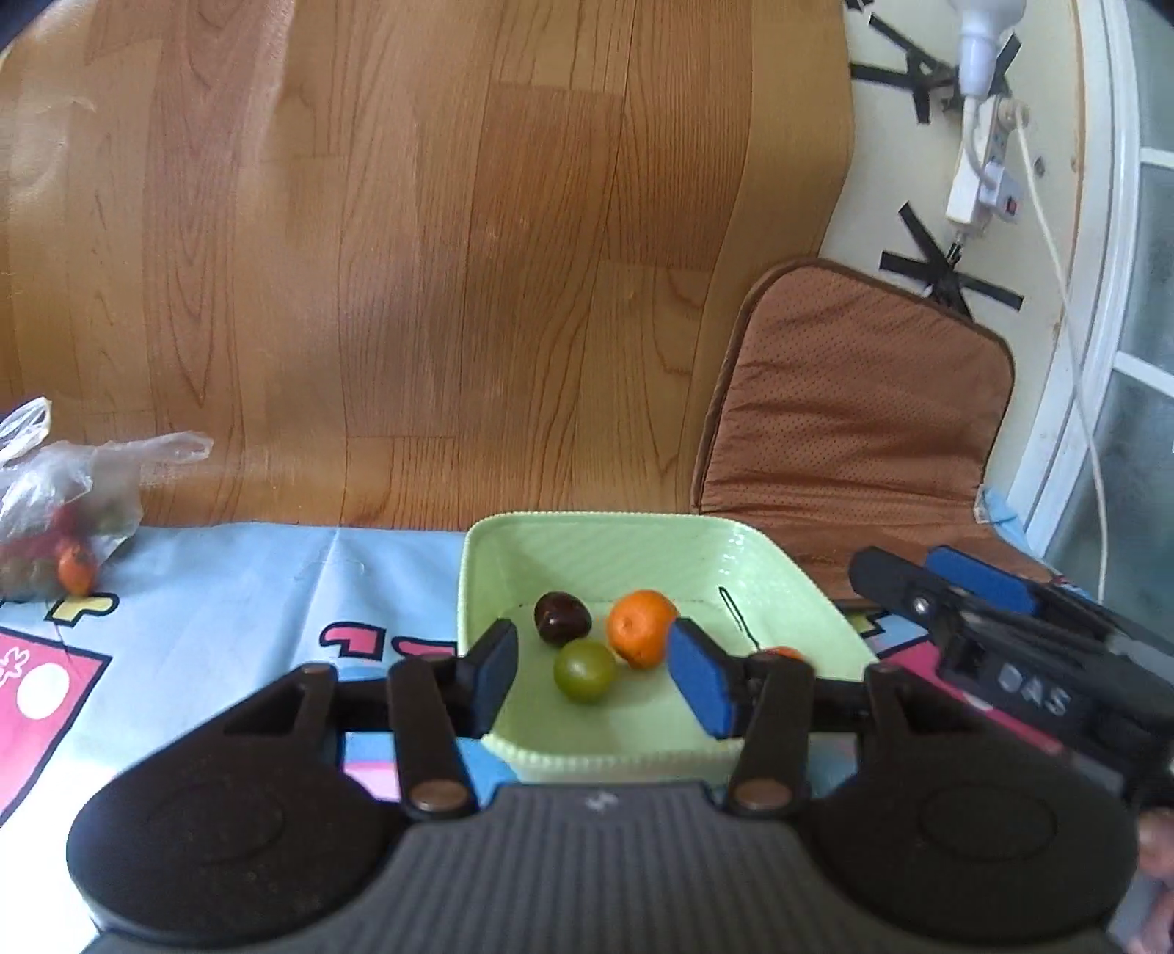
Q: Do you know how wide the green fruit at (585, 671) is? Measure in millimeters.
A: I'd estimate 30 mm.
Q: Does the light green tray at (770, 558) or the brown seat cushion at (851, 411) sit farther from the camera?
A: The brown seat cushion lies farther out.
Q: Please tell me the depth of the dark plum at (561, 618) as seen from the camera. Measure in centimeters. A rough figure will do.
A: 27 cm or so.
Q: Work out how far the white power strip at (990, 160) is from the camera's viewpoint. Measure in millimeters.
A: The camera is 324 mm from the white power strip at (990, 160).
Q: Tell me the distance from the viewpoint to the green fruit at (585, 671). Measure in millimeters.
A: Depth: 241 mm.
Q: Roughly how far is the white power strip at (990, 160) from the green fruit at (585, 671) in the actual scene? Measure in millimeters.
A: Best guess: 534 mm.
